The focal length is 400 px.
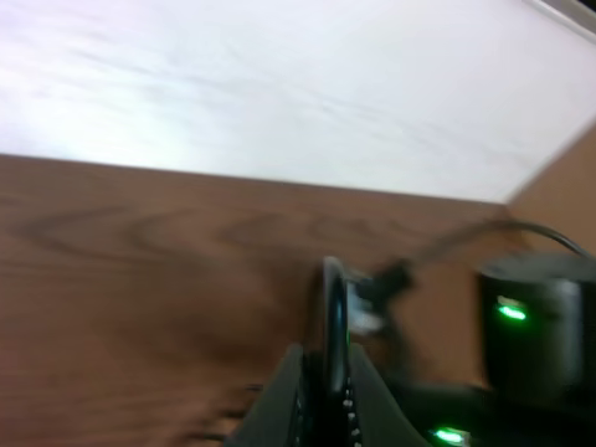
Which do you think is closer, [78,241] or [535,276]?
[535,276]

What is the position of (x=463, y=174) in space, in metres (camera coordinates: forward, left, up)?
(0.761, -0.322, 0.095)

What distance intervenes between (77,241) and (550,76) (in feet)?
2.275

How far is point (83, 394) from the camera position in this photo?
350mm

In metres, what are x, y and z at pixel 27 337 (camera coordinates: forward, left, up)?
(0.360, 0.231, -0.098)

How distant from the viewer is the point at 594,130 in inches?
28.86

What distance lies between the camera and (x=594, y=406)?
155 millimetres

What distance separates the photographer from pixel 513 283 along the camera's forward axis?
0.555ft

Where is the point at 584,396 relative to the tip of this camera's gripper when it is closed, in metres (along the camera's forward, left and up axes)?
(0.061, -0.112, -0.037)

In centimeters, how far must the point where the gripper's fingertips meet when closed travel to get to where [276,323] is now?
38.5

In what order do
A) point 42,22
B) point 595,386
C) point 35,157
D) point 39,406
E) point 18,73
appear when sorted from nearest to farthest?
point 595,386 < point 39,406 < point 42,22 < point 18,73 < point 35,157

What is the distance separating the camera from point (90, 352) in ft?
1.221

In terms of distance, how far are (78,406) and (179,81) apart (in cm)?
32.7

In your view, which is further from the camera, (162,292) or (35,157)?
(35,157)

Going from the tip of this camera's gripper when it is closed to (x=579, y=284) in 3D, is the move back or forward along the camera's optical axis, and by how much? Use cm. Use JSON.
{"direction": "forward", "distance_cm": 6.1}

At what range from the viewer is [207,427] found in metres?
0.372

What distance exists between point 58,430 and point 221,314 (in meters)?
0.171

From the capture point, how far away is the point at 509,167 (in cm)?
78.7

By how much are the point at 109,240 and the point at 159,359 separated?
0.143 meters

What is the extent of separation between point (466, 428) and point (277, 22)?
40.1 cm

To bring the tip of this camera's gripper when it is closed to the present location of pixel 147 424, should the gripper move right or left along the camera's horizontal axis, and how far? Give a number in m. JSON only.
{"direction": "left", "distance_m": 0.135}

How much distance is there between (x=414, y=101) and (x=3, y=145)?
0.504m

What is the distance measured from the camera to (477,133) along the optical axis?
66.6 centimetres

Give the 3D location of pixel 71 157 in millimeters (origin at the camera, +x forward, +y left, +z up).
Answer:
(487, 263, 78)

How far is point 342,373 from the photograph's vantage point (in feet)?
0.268

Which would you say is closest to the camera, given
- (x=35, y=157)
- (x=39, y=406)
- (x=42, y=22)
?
(x=39, y=406)

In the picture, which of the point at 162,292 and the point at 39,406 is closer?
the point at 39,406
